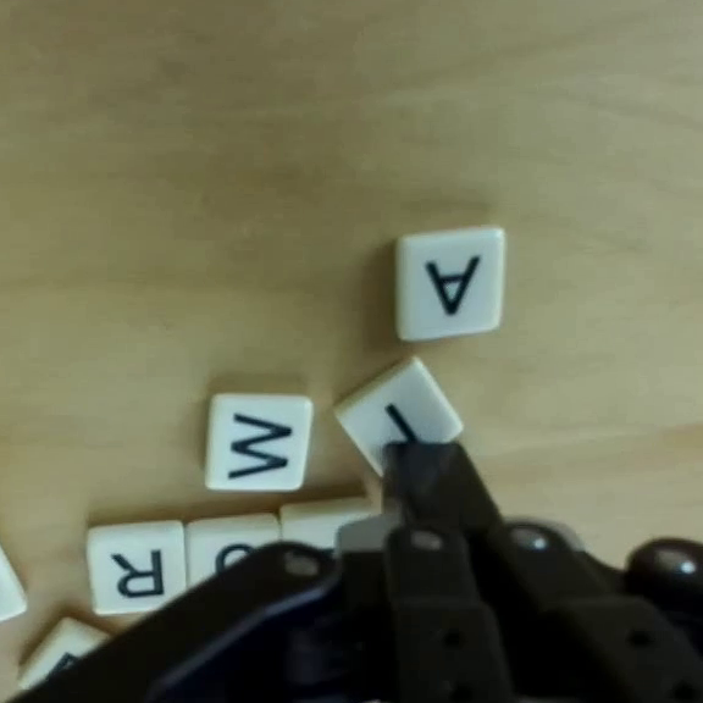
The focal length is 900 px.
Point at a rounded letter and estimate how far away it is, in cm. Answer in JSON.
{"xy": [223, 537], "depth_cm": 17.2}
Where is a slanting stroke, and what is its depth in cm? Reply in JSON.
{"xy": [392, 411], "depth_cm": 16.6}
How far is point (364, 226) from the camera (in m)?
0.152
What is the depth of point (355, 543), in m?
0.149
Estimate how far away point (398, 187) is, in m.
0.150
